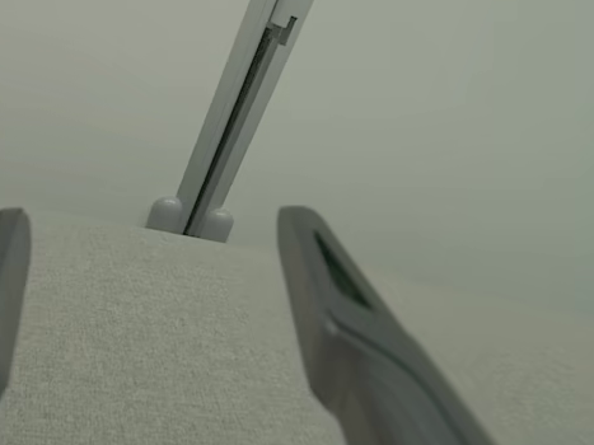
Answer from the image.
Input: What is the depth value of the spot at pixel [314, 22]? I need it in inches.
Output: 28.8in, roughly.
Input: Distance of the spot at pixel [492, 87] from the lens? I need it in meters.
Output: It's roughly 0.859m from the lens.
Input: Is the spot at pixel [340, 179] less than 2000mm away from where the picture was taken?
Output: Yep.
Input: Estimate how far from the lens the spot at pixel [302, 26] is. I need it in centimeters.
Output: 73.0cm from the camera.
